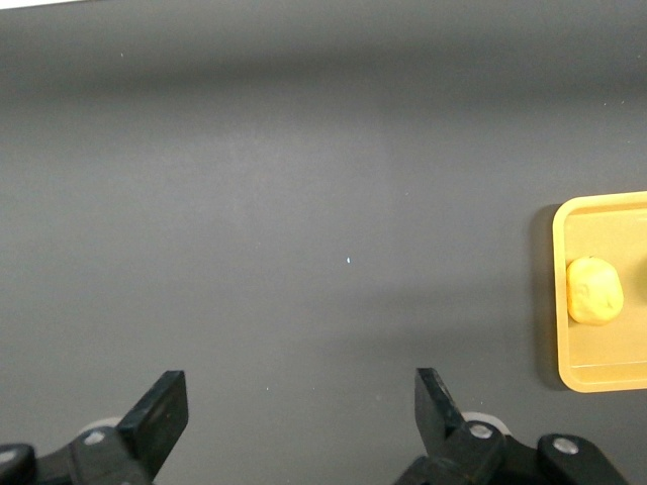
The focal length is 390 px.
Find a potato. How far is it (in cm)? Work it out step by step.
Location: (593, 289)
Opposite edges: (594, 257), (594, 324)
Span in the image = 324 - 257 = 67 px
Actual span ≈ 8.7 cm
Depth = focal length · actual span / span in the image = 390 · 8.7 / 67 = 50.6 cm
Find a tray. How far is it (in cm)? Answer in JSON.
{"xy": [607, 358], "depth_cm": 54.5}
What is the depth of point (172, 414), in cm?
13.7
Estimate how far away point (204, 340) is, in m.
0.564
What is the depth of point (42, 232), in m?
0.556
